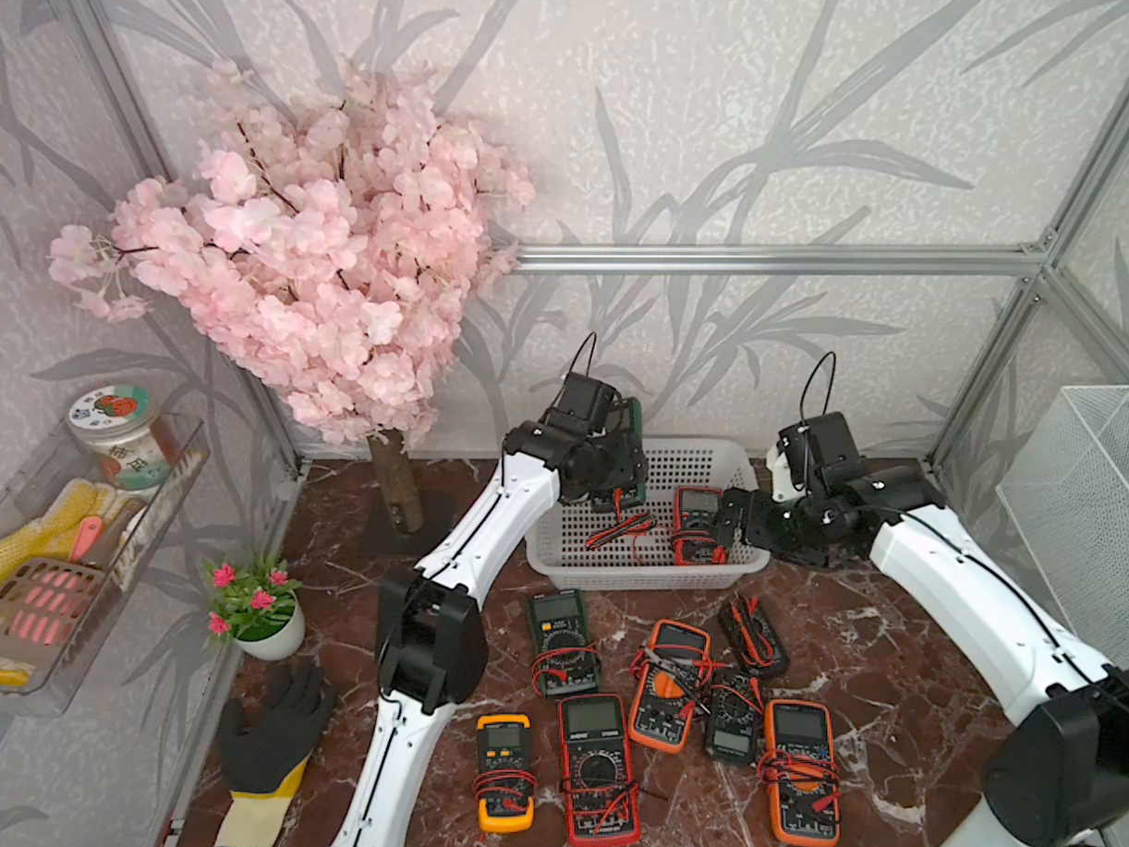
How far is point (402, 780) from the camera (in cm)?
64.3
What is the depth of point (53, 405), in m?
0.723
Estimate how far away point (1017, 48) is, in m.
0.789
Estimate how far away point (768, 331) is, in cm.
108.3
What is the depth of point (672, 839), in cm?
82.3
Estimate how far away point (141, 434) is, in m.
0.717
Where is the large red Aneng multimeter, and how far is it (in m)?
(602, 802), 0.810 m
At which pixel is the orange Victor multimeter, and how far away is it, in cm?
(675, 658), 91.6 cm
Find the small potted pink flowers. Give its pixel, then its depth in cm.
(259, 609), 87.7 cm
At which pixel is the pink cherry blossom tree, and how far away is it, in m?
(346, 232), 0.606 m
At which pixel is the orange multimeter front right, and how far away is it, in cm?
(800, 768), 83.6 cm
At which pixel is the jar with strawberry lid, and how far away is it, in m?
(118, 423), 0.703 m
